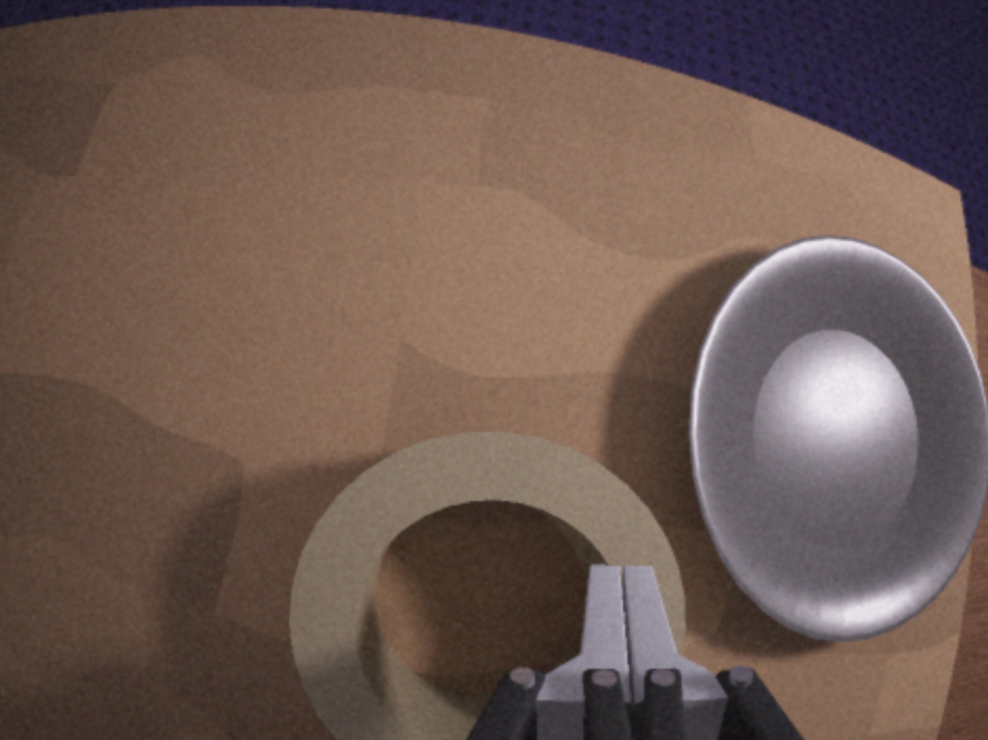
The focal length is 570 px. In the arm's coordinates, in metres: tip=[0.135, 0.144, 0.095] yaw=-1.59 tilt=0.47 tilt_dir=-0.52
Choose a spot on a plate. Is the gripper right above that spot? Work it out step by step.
Plate: at (838, 439)
Spot straight below the gripper: (570, 556)
Gap right in the picture ≈ 0.117 m
Gap up in the picture ≈ 0.044 m
Picture right, in the arm's axes = (cos(yaw), sin(yaw)) = (cos(-1.59), sin(-1.59)) = (-0.019, -1.000)
Picture up, in the arm's axes = (-sin(yaw), cos(yaw)) = (1.000, -0.019)
Move = gap right × picture right + gap up × picture up = 0.117 × (-0.019, -1.000) + 0.044 × (1.000, -0.019) = (0.042, -0.118) m
Target = tip + move = (0.135, 0.144) + (0.042, -0.118) = (0.177, 0.026) m
Distance to move = √(0.042² + (-0.118)²) = 0.125 m
Lined up (within 0.02 m)? 0.125 ≥ 0.02, so no
